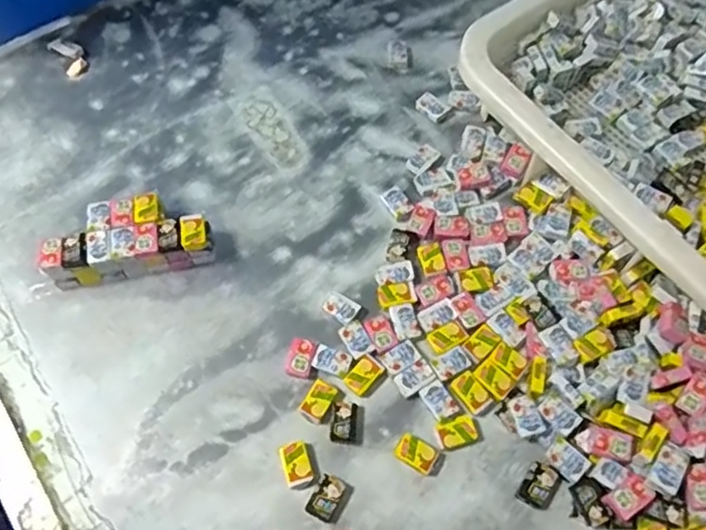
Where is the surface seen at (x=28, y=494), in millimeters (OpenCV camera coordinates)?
(-207, 146, 407)

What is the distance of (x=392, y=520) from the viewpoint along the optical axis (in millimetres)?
405

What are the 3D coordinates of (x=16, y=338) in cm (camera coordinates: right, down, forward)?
(-24.2, 5.3, 46.1)

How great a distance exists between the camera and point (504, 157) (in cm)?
51.4

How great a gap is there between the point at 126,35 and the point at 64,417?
1.172ft

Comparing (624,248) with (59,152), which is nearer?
(624,248)

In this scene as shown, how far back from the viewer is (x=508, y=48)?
52.8 cm

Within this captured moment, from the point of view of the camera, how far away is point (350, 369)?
441mm

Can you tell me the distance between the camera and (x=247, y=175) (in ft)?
1.721

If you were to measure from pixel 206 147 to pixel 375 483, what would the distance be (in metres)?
0.301

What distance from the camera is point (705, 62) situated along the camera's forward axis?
20.30 inches

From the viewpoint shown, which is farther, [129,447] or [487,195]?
[487,195]

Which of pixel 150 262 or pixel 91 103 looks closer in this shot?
pixel 150 262

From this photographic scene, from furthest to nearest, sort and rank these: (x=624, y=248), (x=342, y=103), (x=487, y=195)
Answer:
(x=342, y=103) > (x=487, y=195) > (x=624, y=248)

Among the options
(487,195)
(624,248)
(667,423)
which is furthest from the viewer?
(487,195)

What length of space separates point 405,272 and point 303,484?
0.543 feet

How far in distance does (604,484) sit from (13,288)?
43.5 centimetres

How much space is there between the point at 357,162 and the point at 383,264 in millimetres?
100

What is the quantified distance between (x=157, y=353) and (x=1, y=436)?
0.111 metres

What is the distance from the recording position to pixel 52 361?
0.451 metres

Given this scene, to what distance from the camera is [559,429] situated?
1.365 feet

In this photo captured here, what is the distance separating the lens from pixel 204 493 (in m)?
0.412

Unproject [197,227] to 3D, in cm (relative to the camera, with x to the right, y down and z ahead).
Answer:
(-11.4, -2.8, 46.8)
